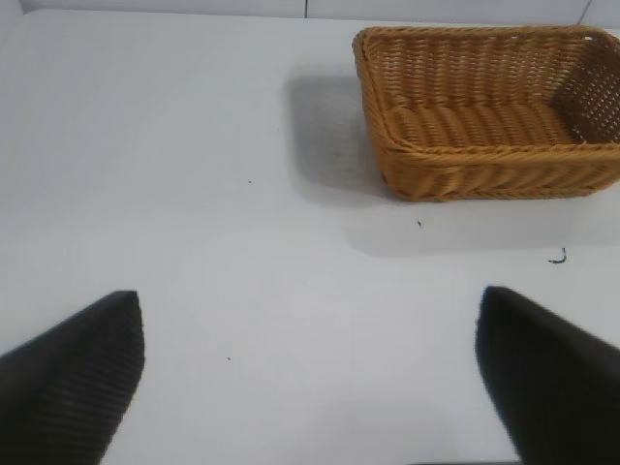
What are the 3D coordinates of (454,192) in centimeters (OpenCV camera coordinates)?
(12.9, -2.5, 46.7)

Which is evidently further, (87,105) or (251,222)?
(87,105)

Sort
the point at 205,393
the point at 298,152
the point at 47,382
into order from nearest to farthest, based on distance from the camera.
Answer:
1. the point at 47,382
2. the point at 205,393
3. the point at 298,152

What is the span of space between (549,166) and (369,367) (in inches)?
8.95

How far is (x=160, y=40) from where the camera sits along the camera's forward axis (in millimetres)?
631

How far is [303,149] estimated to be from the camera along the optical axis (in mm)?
523

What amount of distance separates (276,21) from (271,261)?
0.391 meters

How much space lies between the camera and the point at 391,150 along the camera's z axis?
16.08 inches

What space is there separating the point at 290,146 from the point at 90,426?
1.453 ft

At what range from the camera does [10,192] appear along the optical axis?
18.26 inches

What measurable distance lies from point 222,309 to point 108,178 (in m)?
0.183

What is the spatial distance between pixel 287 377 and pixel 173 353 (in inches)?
3.43

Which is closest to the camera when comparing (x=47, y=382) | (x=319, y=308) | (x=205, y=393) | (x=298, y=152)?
(x=47, y=382)

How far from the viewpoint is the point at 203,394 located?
0.359m

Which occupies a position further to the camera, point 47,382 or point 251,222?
point 251,222

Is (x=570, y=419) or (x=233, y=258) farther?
(x=233, y=258)

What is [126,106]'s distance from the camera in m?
0.549

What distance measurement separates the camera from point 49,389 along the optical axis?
8.3cm

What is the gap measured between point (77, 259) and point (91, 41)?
13.00 inches

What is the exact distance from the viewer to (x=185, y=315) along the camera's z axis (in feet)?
1.298

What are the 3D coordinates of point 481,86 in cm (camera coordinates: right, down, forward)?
(18.4, -14.8, 55.8)

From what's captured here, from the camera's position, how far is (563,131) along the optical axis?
0.546 metres

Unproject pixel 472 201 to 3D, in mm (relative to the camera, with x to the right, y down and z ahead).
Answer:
(151, -17, 485)
